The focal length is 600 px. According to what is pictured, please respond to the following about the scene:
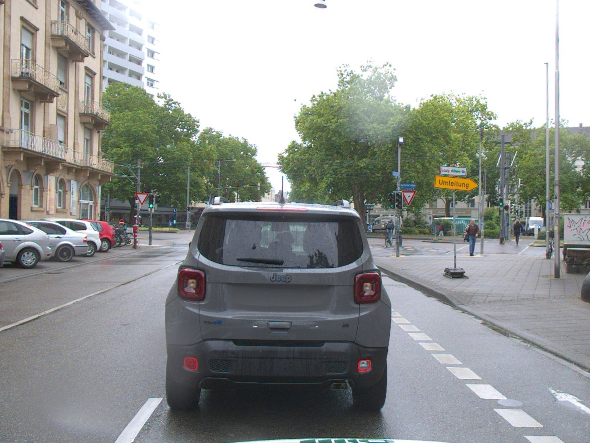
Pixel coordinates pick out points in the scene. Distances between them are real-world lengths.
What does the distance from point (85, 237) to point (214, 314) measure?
66.3ft

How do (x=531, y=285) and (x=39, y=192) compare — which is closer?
(x=531, y=285)

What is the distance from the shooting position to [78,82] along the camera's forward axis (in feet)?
134

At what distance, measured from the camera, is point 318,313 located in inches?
170

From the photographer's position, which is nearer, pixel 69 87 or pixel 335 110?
pixel 69 87

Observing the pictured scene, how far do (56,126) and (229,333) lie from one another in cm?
3531

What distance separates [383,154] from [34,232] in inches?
2296

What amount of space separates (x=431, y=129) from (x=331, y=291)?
70.0 meters

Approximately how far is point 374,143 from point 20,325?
2855 inches

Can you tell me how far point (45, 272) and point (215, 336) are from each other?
16301 millimetres

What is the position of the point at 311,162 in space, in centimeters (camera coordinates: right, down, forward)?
(203, -671, 7153)

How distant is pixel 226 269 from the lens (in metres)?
4.34

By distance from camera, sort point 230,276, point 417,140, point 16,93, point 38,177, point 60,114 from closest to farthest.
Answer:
point 230,276 < point 16,93 < point 38,177 < point 60,114 < point 417,140

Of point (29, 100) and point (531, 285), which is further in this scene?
point (29, 100)

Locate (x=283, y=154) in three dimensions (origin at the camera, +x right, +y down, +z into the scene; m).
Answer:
(-1.44, -8.20, 76.08)

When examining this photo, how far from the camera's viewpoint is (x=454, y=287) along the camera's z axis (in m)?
13.9

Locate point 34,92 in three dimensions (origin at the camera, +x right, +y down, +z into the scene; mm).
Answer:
(-14477, -6842, 33583)

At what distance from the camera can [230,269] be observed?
432cm

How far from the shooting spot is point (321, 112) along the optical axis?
239 ft

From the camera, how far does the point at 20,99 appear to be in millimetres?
32155

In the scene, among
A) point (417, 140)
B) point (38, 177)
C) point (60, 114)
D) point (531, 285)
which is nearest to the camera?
point (531, 285)

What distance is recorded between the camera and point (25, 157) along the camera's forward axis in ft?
106

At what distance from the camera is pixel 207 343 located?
439 centimetres
